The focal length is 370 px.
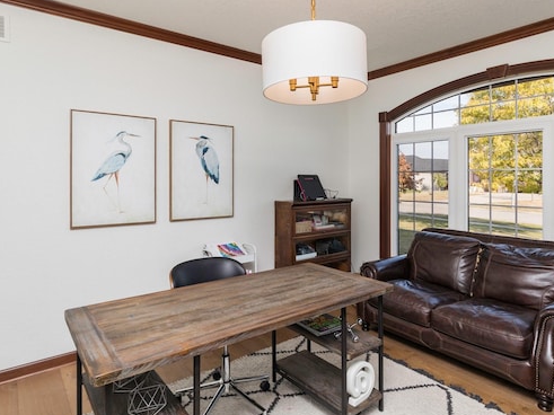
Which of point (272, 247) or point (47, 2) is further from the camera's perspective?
point (272, 247)

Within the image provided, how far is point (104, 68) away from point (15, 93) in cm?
66

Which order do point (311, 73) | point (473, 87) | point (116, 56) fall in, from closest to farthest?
point (311, 73) < point (116, 56) < point (473, 87)

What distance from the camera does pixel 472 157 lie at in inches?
147

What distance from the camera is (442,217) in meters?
3.98

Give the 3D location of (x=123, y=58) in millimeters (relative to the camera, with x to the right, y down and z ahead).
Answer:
(-1248, -1215, 3086)

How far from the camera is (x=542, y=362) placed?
7.28 feet

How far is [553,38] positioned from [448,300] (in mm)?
2326

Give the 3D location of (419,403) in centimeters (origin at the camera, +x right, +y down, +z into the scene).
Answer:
(89, 122, 231)

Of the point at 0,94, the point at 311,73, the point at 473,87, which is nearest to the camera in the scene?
the point at 311,73

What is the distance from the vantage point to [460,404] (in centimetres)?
229

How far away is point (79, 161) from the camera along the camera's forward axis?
114 inches

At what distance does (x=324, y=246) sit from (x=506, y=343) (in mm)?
2158

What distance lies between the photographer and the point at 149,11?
2.92 m

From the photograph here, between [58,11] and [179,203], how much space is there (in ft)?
5.53

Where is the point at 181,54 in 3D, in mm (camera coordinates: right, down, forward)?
(-857, -1365, 3388)

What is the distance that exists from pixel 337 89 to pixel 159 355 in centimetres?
161

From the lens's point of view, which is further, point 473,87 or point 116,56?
point 473,87

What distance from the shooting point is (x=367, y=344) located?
2.13 metres

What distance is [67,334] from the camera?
2868mm

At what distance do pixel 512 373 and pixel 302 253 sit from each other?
2.13 metres

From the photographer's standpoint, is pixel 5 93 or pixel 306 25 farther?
pixel 5 93

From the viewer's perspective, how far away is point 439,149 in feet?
13.1
